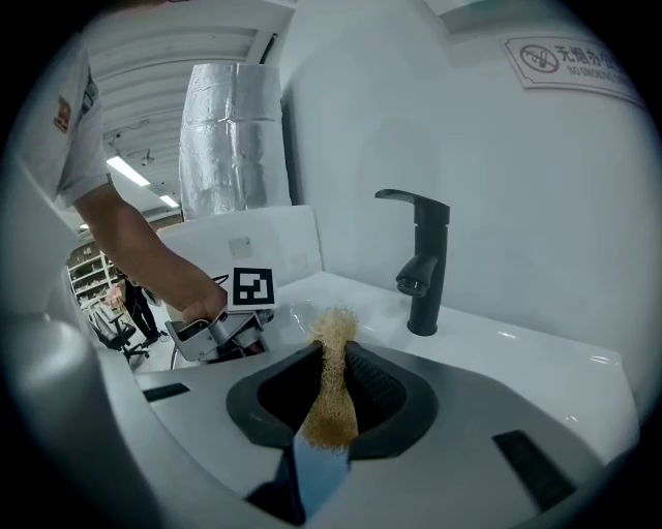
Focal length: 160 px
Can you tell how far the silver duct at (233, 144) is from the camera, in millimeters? 378 millimeters.
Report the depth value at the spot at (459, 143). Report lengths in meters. 0.174 meters.
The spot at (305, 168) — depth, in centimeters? 49.5 centimeters.
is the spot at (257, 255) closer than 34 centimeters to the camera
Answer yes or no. No.
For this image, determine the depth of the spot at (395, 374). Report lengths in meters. 0.058 meters.
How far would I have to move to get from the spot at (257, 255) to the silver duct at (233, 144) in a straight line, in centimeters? 38.1 centimeters.
